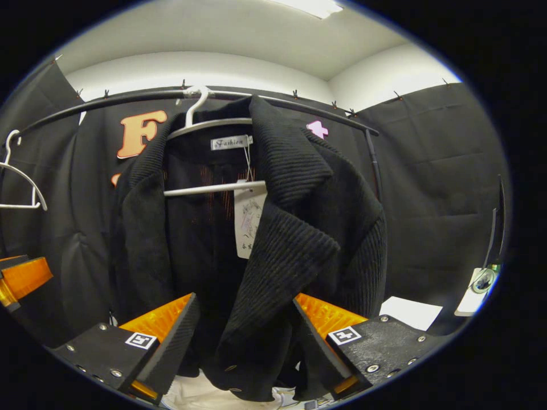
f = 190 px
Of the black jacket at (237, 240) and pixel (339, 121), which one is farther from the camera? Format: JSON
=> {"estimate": "pixel (339, 121)"}
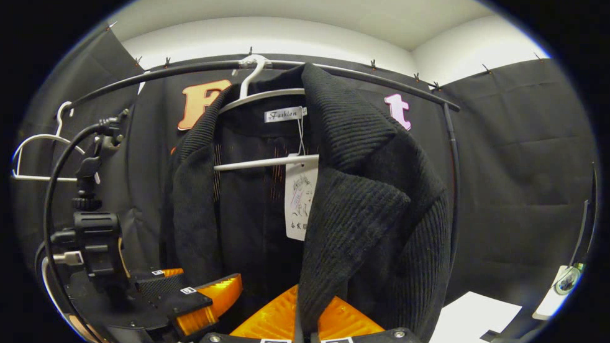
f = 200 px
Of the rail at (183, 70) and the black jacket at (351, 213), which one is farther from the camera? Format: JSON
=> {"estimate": "rail"}
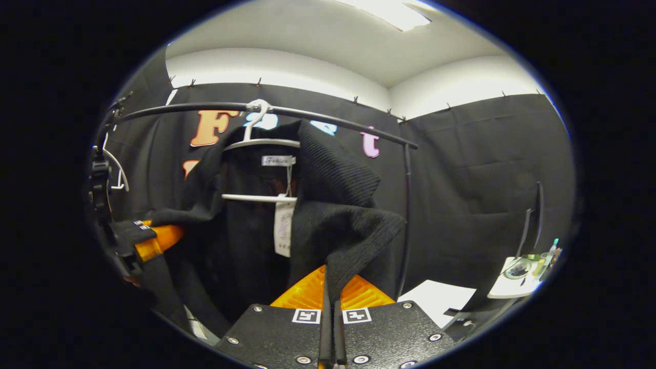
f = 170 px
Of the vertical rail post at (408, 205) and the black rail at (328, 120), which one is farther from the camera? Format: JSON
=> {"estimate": "vertical rail post"}
